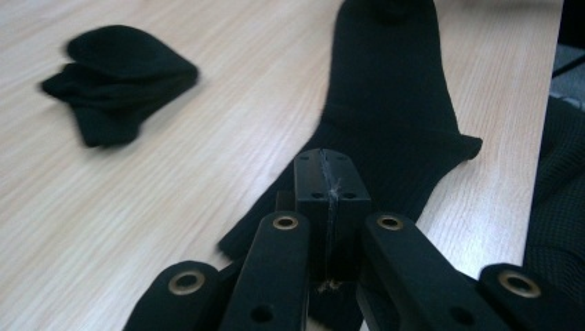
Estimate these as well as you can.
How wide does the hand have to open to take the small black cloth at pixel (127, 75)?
7.3 centimeters.

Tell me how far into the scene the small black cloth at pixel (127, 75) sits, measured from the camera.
18.0 centimeters.

